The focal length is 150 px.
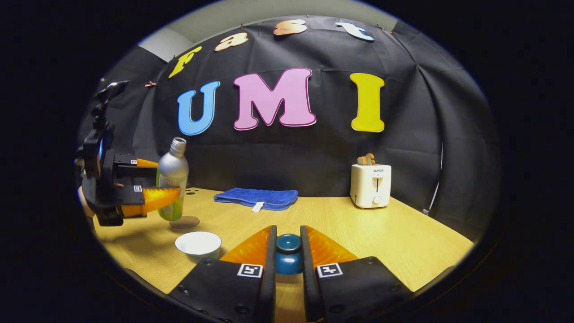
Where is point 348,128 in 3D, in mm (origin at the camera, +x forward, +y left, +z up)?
(553, -258, 175)

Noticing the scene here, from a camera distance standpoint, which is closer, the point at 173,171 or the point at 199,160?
the point at 173,171

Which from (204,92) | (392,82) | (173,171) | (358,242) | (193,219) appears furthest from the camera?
(204,92)

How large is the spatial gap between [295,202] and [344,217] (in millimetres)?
259

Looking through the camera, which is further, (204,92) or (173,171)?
(204,92)

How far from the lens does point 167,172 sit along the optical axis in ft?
0.64

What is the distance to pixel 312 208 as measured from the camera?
525 millimetres

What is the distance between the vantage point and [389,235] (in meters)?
0.23

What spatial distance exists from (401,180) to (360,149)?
0.871ft

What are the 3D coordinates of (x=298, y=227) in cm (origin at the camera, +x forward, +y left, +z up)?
(36.2, -3.1, -19.3)

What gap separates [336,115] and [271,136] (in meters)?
0.30

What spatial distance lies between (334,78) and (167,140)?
1.09 meters

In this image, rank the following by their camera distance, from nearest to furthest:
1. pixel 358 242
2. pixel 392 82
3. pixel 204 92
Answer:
1. pixel 358 242
2. pixel 392 82
3. pixel 204 92

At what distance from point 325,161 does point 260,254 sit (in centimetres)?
57.7

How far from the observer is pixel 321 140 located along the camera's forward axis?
0.60 meters

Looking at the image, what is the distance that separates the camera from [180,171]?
8.49 inches

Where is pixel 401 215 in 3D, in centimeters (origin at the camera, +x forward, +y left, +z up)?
(30.9, -34.3, -17.2)

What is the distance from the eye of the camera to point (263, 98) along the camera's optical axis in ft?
1.94

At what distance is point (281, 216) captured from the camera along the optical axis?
1.478 ft

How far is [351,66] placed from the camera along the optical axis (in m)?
0.46

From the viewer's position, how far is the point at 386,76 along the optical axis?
0.42 metres

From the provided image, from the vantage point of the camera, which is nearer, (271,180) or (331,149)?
(331,149)

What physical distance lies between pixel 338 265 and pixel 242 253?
0.226 feet
